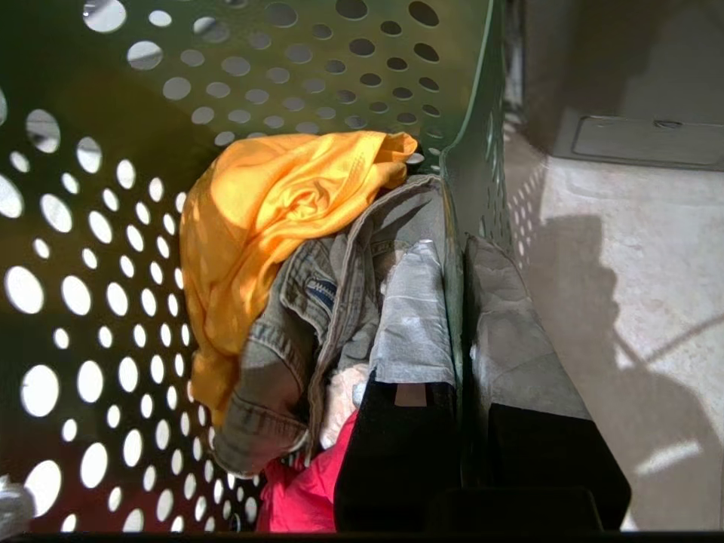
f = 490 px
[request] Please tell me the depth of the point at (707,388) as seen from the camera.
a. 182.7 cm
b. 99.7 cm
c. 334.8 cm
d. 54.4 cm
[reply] d.
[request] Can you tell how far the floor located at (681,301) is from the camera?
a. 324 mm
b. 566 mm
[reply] b.
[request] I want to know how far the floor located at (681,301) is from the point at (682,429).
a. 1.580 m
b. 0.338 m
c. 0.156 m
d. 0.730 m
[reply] c.
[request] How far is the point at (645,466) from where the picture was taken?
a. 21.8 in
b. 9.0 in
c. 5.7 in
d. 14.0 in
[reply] a.
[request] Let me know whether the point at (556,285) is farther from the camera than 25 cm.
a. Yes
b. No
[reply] a.
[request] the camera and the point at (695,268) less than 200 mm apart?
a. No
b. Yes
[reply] a.
